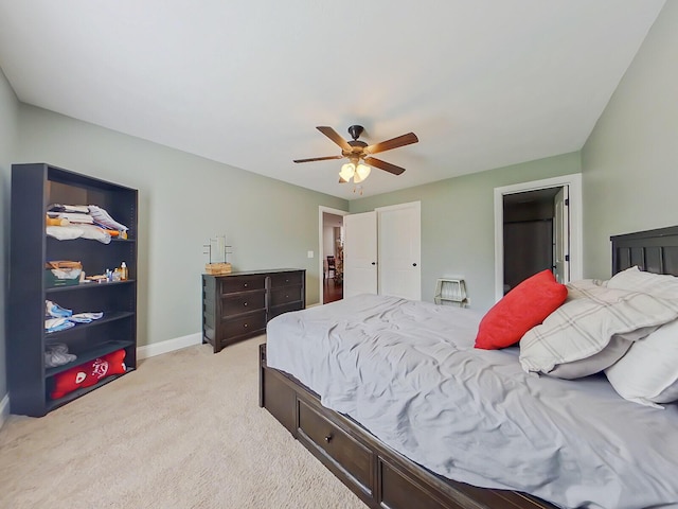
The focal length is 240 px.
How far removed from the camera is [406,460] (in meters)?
0.99

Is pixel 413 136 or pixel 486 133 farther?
pixel 486 133

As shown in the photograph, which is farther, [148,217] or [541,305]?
[148,217]

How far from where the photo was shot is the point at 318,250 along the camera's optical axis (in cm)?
473

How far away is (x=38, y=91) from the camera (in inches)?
74.8

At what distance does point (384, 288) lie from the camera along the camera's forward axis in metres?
4.73

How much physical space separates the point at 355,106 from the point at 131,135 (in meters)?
2.39

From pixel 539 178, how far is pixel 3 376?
5.44m

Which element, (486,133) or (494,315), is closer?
(494,315)

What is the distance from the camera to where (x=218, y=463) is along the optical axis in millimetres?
1353

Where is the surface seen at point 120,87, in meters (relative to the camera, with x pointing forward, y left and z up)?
(1.84, 1.65, 1.26)

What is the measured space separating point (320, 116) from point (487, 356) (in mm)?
2147

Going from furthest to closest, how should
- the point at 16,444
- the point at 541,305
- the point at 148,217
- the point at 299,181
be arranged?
the point at 299,181 > the point at 148,217 > the point at 16,444 > the point at 541,305

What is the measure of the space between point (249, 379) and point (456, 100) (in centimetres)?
295

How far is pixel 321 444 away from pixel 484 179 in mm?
3798

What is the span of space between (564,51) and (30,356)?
4.06m

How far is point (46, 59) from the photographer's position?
5.25ft

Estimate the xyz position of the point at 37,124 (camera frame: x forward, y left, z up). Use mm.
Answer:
(2090, 2580, 1111)

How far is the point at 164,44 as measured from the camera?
4.78 ft

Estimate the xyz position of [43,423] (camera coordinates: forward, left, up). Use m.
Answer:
(1.64, 1.98, -1.14)

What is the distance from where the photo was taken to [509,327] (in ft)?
3.74

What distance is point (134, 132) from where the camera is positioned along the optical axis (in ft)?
8.25

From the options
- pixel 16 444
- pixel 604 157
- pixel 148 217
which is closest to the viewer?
pixel 16 444
